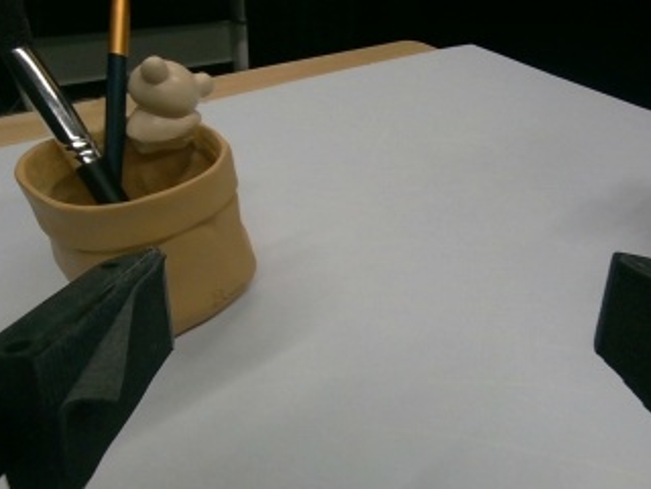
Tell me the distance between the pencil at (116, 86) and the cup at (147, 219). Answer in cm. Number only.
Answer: 6.7
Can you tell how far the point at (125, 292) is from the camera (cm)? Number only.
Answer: 7.4
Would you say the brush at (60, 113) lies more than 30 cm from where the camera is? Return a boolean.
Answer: False
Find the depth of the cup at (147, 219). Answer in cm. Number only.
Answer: 15.8
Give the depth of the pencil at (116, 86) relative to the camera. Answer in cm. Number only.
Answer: 18.5
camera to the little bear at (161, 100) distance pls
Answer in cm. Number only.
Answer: 18.1
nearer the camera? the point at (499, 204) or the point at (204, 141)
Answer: point at (204, 141)
